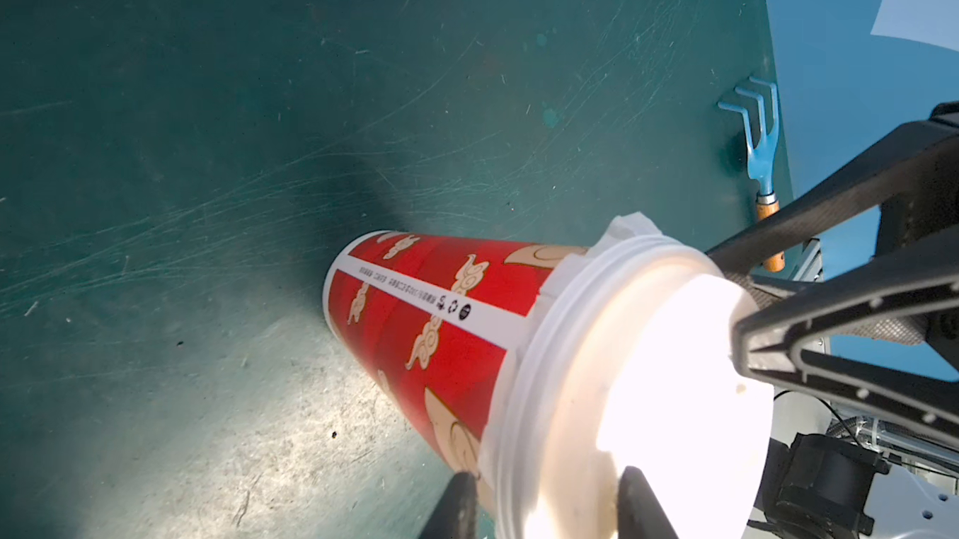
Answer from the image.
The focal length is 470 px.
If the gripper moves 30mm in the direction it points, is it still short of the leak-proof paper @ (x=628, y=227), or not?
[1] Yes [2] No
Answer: 1
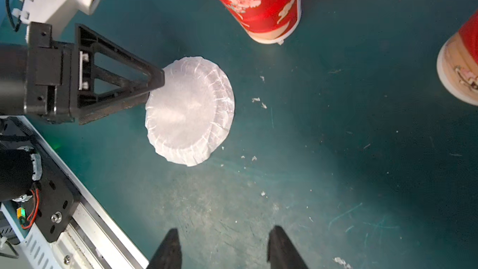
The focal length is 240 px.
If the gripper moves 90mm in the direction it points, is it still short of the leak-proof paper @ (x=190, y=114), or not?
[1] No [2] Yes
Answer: 2
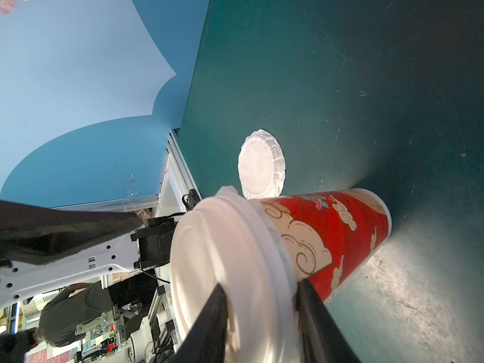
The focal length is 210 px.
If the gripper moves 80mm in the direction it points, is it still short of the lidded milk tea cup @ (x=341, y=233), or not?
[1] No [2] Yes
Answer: 1
